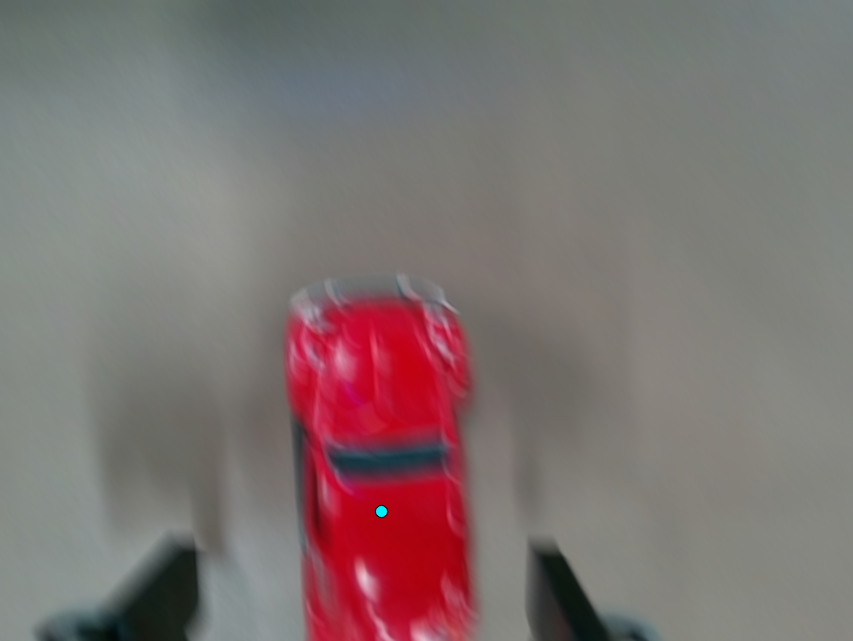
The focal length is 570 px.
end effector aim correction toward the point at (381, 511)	right: 0.004 meters; up: 0.027 meters
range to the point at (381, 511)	0.130 meters
